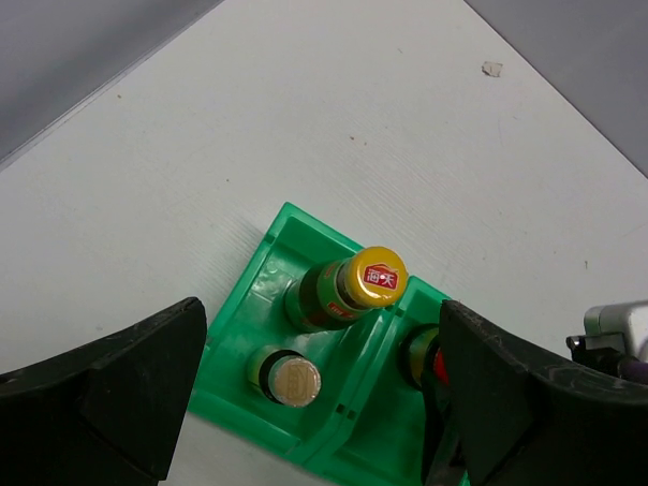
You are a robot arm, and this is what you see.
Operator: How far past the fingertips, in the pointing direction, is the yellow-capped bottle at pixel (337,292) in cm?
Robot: 6.3
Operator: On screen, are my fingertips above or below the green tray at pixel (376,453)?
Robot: above
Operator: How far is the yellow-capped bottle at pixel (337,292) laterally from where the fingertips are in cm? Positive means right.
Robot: 0.6
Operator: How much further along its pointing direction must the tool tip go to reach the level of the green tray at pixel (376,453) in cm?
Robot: 2.8
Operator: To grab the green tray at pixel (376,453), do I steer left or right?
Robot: right
